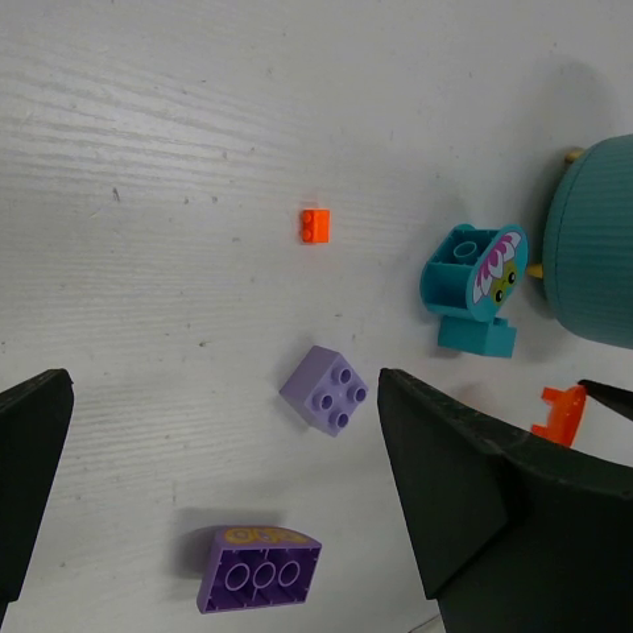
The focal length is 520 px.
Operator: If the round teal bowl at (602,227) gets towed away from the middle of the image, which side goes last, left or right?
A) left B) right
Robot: A
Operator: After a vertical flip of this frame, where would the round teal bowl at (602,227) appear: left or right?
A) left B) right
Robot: B
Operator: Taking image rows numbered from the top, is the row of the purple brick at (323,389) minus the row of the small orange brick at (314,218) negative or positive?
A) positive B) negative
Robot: A
